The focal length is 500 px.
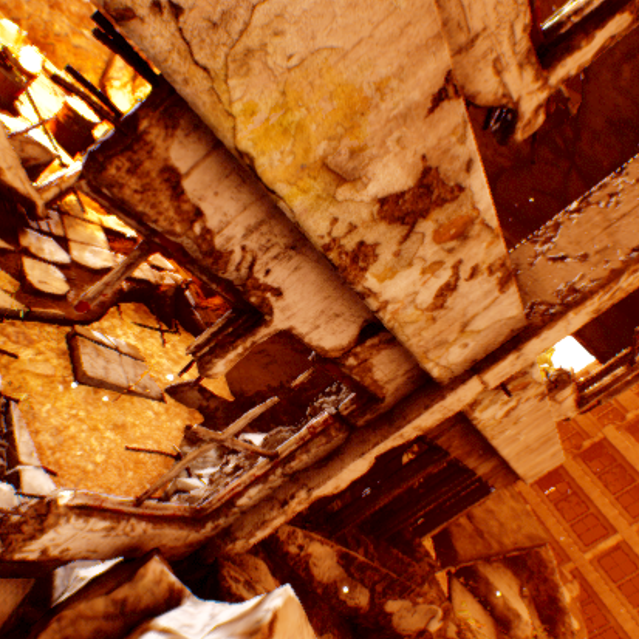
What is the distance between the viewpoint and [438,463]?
5050 mm

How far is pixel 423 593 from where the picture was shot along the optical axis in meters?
4.73

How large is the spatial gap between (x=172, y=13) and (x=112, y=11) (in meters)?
0.13

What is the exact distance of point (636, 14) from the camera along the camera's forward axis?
1.94 metres

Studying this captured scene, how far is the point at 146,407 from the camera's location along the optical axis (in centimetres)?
510

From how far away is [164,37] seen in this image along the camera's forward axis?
1162mm

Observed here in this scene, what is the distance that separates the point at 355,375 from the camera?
9.51ft

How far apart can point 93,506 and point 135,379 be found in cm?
255

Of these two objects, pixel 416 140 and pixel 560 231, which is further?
pixel 560 231

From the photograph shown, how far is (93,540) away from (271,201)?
7.86 feet

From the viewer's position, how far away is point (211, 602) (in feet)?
9.43

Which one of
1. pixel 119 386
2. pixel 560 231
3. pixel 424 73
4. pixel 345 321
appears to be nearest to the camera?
pixel 424 73

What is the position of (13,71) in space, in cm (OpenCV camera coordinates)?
(-450, -361, 734)

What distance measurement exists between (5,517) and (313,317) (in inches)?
79.8

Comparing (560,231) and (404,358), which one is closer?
(404,358)

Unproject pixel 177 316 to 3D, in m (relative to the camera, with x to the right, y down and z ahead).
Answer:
(-2.05, -0.03, 7.05)

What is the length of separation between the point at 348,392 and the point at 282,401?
347 cm

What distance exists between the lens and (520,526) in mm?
10651

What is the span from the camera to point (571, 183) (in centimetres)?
757

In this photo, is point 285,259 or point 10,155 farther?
point 10,155

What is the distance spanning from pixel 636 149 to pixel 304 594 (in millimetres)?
5990

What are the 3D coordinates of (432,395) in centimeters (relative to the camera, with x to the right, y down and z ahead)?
(76, 52, 334)

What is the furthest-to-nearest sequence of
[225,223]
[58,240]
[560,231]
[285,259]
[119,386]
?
[58,240], [119,386], [560,231], [285,259], [225,223]
